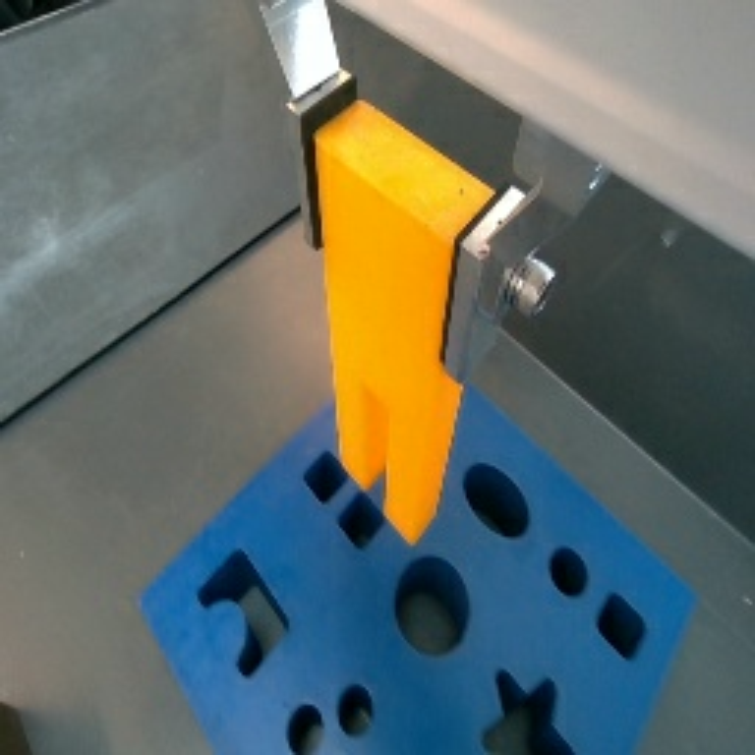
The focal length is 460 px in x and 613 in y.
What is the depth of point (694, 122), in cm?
6.2
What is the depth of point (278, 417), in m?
0.38
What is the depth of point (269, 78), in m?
0.50
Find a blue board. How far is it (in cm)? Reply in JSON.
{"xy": [296, 623], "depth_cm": 25.2}
